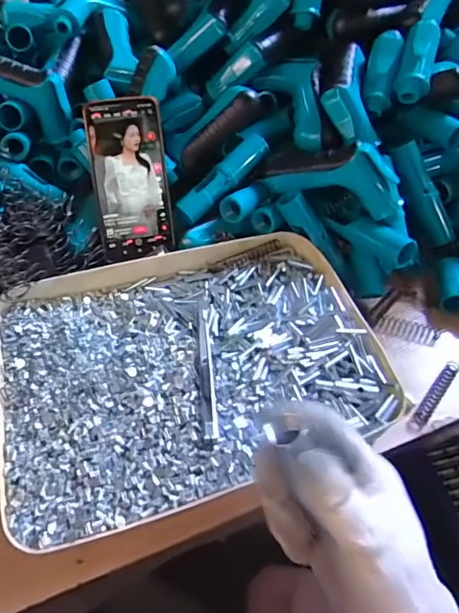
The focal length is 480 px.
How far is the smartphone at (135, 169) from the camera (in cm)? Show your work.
Edges: (119, 97), (141, 256)
Actual span parallel to the image plane ~ 16.7 cm
Apparent span = sqrt((141 - 119)**2 + (256 - 97)**2) = 161 px
Depth = focal length * actual span / apparent span = 480 * 16.7 / 161 = 49.8 cm
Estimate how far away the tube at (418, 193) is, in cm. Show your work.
Edges: (401, 144), (442, 246)
Actual span parallel to the image plane ~ 11.8 cm
Apparent span = sqrt((442 - 401)**2 + (246 - 144)**2) = 110 px
Depth = focal length * actual span / apparent span = 480 * 11.8 / 110 = 51.5 cm
